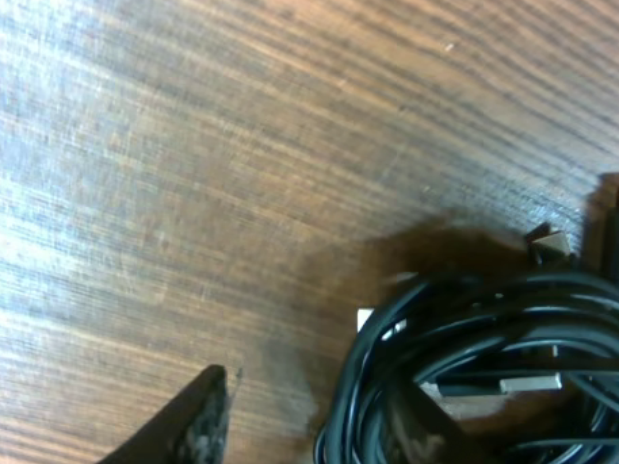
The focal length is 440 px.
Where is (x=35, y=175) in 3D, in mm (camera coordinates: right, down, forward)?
(-61, -13, 98)

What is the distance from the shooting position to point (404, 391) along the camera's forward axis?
0.080 m

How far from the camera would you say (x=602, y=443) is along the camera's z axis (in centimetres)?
12.1

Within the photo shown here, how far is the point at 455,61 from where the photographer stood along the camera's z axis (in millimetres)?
96

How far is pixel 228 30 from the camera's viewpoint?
0.090m

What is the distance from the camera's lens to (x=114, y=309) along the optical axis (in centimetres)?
11.3

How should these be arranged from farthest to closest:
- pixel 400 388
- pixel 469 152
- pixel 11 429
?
pixel 11 429, pixel 469 152, pixel 400 388

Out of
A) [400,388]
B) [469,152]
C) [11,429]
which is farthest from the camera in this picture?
[11,429]

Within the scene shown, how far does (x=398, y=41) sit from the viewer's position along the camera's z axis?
0.093 metres

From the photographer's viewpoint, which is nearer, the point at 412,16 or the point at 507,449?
the point at 412,16

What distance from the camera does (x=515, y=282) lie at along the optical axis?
102 millimetres

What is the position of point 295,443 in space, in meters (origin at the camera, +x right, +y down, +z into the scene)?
(-0.004, 0.066, 0.137)

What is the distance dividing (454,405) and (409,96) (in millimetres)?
93

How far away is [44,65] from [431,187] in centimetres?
8.9

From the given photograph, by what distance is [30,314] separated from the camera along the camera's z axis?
112 millimetres

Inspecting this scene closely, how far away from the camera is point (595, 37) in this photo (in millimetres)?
96

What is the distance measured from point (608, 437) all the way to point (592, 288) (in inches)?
1.94

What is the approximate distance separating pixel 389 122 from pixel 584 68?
1.81 inches

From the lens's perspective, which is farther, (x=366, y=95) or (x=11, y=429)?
(x=11, y=429)

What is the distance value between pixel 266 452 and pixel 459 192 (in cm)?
9.8

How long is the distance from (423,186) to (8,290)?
0.106m

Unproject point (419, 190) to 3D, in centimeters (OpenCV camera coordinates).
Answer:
(2.7, -1.0, 10.7)

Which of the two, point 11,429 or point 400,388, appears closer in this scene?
point 400,388
